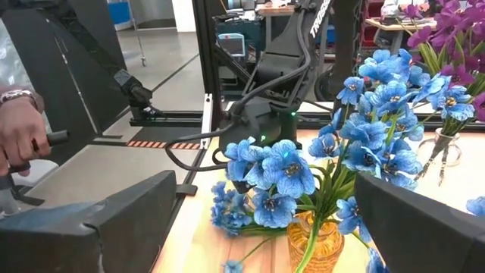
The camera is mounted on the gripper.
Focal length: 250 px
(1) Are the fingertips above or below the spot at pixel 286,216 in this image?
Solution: Above
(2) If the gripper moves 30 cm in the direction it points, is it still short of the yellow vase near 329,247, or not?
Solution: no
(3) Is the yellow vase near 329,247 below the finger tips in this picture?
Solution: Yes
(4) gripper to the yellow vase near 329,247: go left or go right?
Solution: Right!
